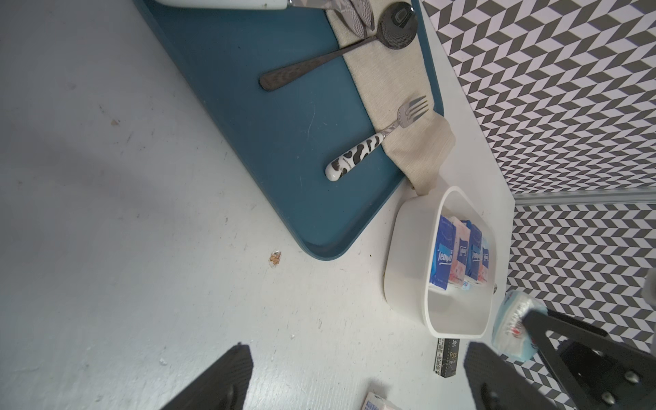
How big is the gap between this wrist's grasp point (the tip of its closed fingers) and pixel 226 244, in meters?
0.11

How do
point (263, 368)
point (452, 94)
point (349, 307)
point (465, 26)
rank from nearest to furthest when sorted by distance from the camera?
point (263, 368)
point (349, 307)
point (465, 26)
point (452, 94)

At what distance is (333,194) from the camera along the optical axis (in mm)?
228

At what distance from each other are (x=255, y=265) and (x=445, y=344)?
378 mm

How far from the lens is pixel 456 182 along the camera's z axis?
0.46 meters

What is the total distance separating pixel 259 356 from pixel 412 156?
25.7 centimetres

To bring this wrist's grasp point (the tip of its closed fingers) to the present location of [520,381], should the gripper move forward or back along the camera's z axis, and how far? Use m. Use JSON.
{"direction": "back", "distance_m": 0.029}

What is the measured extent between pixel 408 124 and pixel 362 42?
0.10 metres

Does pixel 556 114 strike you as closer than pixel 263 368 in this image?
No

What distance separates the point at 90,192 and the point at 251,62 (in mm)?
125

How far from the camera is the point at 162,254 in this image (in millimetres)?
140

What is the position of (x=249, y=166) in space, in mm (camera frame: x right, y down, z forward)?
(-66, -33, 162)

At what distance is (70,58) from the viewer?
4.52 inches

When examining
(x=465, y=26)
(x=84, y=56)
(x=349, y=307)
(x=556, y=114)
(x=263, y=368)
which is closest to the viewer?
(x=84, y=56)

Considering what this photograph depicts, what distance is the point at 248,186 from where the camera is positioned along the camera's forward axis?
0.17m

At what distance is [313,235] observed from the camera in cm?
21.3

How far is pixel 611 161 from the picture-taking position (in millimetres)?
575

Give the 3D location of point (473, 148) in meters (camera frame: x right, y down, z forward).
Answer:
(0.296, -0.145, 0.524)

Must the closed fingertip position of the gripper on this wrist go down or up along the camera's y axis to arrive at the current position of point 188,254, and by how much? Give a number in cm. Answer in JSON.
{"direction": "up", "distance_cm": 2.7}

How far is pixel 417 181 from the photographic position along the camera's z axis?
0.938ft

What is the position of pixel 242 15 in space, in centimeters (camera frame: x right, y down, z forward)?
(-7.2, -13.4, 16.4)

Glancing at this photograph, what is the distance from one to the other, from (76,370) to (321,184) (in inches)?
7.27

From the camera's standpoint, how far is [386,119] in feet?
0.88

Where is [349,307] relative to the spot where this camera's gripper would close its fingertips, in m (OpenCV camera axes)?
(0.007, 0.044, 0.159)

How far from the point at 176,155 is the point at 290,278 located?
12.0 centimetres

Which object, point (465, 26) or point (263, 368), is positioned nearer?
point (263, 368)

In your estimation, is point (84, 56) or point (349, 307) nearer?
point (84, 56)
